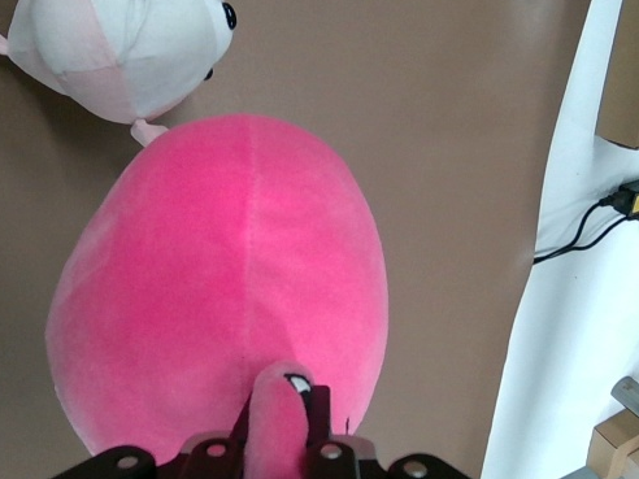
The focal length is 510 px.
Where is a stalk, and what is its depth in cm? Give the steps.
Pixel: (279, 422)
Endpoints: (244, 455), (305, 459)
Size in the image = √((305 - 244)² + (459 - 455)²) = 61 px
True size ≈ 1.4 cm
Depth = focal length · true size / size in the image = 510 · 1.4 / 61 = 11.7 cm
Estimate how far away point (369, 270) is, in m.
0.190
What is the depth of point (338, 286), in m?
0.177
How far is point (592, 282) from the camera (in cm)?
87.2
